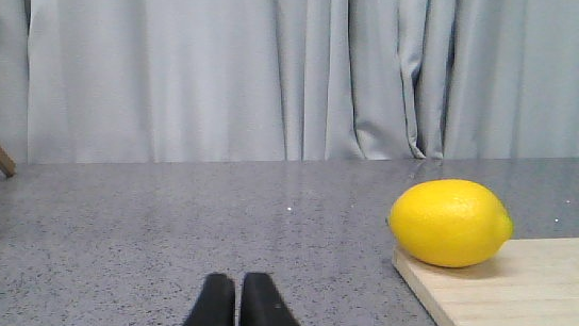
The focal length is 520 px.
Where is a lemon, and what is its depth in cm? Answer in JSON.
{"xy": [449, 222], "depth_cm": 37.9}
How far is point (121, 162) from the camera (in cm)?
77.8
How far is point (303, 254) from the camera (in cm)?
47.6
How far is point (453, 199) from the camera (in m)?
0.385
